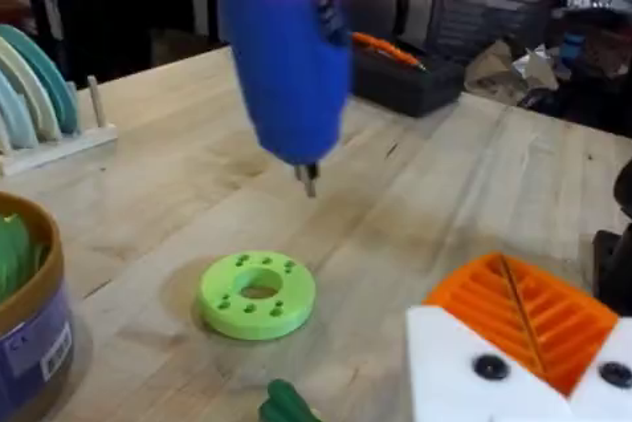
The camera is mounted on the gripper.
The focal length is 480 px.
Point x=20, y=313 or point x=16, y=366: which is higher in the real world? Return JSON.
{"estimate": "point x=20, y=313"}
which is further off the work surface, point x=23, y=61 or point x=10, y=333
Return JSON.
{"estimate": "point x=23, y=61"}
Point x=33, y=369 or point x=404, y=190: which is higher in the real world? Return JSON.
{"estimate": "point x=33, y=369"}
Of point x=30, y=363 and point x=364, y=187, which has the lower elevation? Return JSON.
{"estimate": "point x=364, y=187"}
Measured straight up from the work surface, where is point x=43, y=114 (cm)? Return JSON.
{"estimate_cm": 5.5}
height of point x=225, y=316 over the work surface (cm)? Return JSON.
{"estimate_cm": 2.0}
